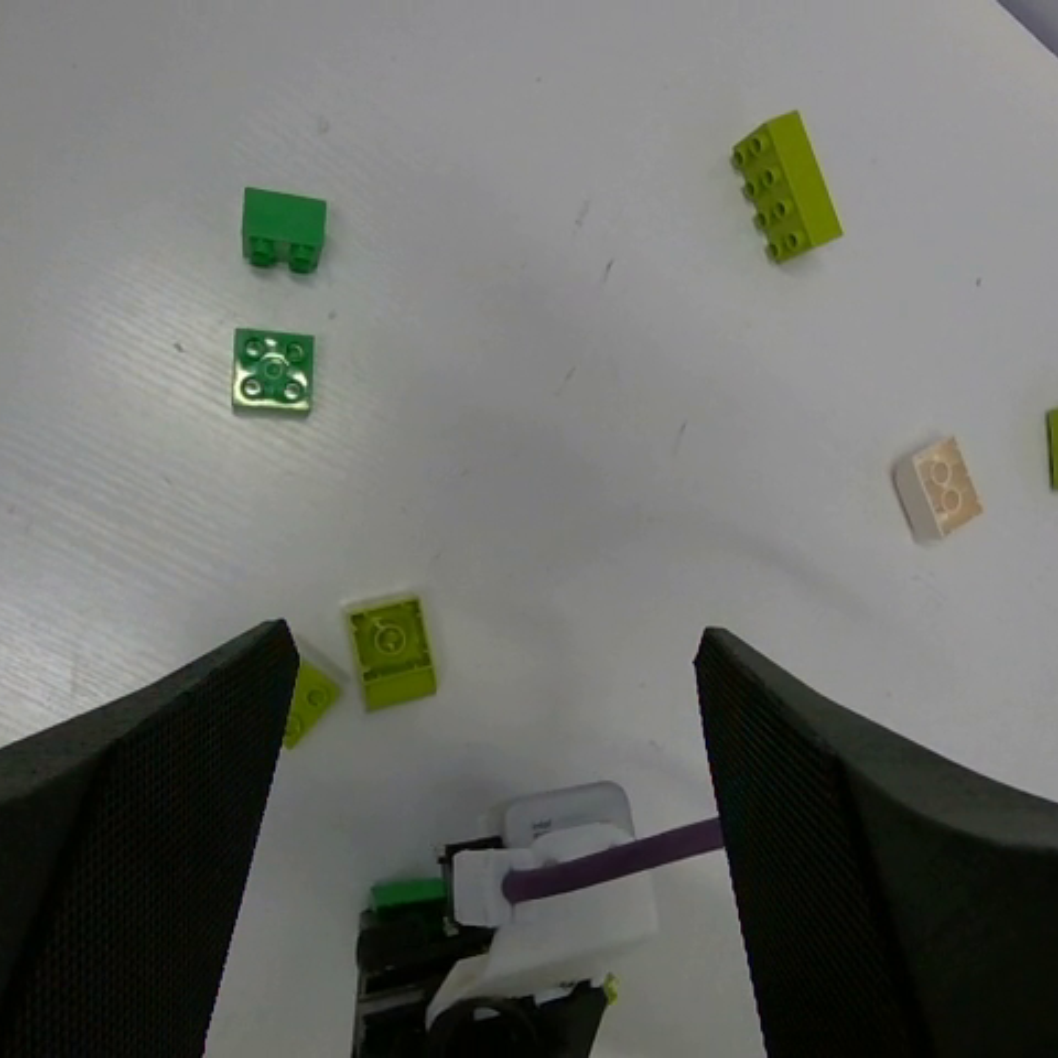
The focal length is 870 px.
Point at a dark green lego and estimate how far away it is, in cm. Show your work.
Location: (281, 230)
Edge pixels: (242, 224), (323, 237)
Span in pixels = √((323 - 242)² + (237 - 224)²) = 82 px
Actual span ≈ 3.1 cm
Depth = focal length · actual span / span in pixels = 870 · 3.1 / 82 = 32.9 cm
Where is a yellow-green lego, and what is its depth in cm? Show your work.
Location: (776, 159)
Edge pixels: (762, 127), (808, 249)
Span in pixels = √((808 - 762)² + (249 - 127)²) = 130 px
Actual span ≈ 6.0 cm
Depth = focal length · actual span / span in pixels = 870 · 6.0 / 130 = 40.2 cm
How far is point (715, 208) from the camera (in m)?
0.43
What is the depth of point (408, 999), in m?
0.26
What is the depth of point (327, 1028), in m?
0.38
